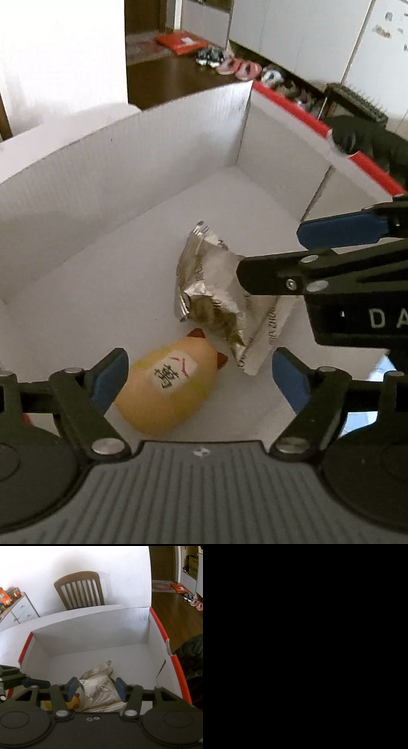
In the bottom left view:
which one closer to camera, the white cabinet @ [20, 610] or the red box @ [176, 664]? red box
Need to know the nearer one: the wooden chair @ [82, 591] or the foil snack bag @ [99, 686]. foil snack bag
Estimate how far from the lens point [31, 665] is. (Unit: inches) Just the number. 9.1
